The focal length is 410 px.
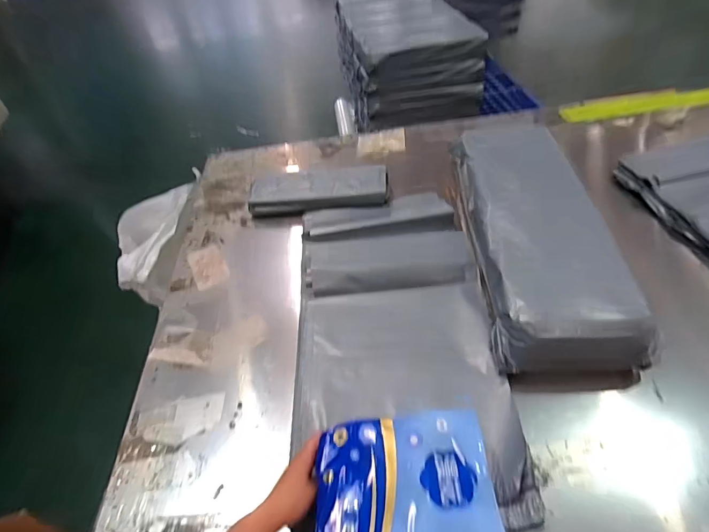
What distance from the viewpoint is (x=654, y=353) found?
616mm

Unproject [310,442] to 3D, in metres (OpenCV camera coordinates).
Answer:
(-0.060, 0.236, 0.544)

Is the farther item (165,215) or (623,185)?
(165,215)

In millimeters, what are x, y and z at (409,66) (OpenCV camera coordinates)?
(285, -1028, 2098)

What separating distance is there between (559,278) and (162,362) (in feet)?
2.400

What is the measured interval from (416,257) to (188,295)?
19.69 inches

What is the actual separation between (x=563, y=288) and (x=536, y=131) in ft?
1.685

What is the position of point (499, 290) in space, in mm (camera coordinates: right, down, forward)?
(247, 42, 695)

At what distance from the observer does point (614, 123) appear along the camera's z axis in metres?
1.208

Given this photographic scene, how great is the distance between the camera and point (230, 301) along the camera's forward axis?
871 mm

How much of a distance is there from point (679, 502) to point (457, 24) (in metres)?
2.507

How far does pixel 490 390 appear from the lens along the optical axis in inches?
25.85

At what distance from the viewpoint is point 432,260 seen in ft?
2.781

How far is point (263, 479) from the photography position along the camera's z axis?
24.23 inches

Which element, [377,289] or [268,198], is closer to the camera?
[377,289]

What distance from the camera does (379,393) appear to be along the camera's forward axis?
668 millimetres

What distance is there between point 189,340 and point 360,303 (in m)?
0.346

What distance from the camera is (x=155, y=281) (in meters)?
1.132

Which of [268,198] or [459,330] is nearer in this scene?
[459,330]

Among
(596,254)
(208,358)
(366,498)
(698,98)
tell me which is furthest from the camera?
(698,98)

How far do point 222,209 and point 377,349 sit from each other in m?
0.618

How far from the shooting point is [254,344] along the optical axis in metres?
0.770

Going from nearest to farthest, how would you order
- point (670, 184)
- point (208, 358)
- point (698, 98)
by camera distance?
point (208, 358), point (670, 184), point (698, 98)
